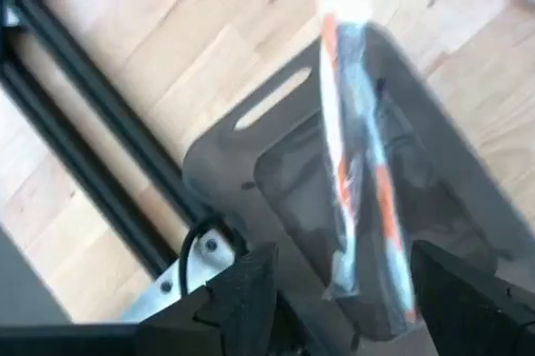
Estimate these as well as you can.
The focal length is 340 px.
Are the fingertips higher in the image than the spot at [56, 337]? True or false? True.
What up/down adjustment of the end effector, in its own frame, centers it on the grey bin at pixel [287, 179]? Down 2.7cm.
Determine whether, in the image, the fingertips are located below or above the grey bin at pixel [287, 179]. Below.
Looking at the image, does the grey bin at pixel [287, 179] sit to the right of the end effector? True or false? False.
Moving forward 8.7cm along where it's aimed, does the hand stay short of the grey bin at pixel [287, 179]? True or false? True.
